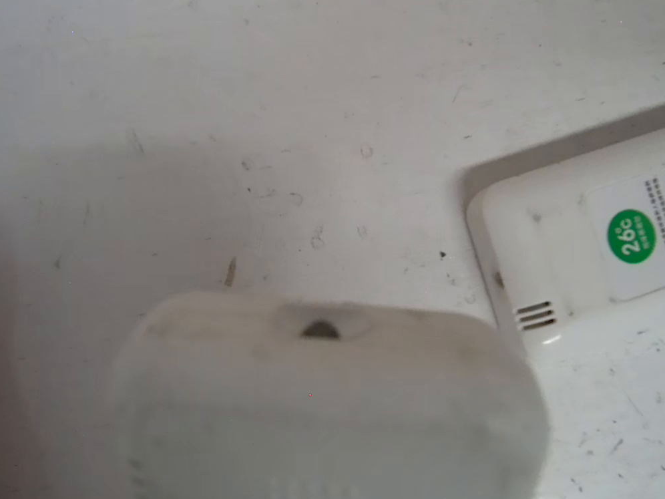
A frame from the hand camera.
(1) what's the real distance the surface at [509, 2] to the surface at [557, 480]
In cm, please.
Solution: 14.8 cm
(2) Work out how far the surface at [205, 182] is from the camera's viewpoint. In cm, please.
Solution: 14.2 cm
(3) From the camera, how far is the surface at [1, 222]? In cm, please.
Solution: 13.3 cm
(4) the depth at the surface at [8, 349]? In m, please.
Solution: 0.127 m
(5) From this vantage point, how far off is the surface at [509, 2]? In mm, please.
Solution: 162 mm
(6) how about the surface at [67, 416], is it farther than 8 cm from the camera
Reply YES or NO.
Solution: YES
